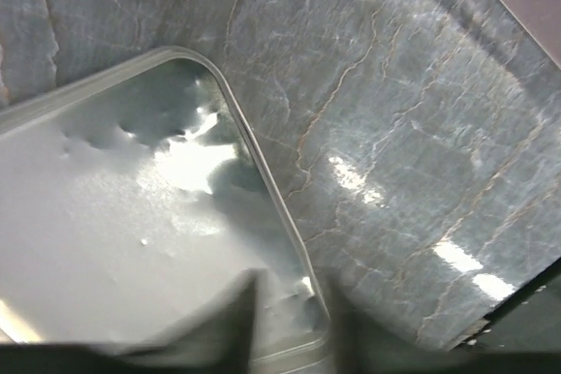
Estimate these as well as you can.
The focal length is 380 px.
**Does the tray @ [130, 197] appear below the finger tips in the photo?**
no

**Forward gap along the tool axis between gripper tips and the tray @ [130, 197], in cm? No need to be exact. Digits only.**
5

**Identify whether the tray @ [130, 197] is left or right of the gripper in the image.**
left

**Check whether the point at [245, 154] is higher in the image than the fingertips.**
yes

